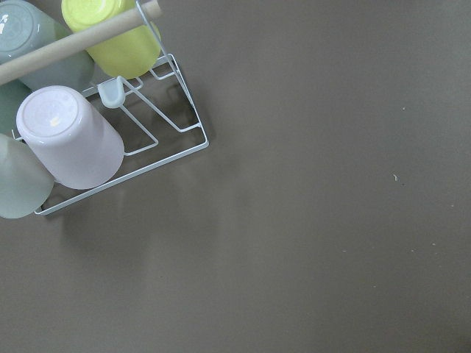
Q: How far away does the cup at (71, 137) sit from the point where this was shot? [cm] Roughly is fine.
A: About 27 cm.
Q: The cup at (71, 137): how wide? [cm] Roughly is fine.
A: 6 cm wide.
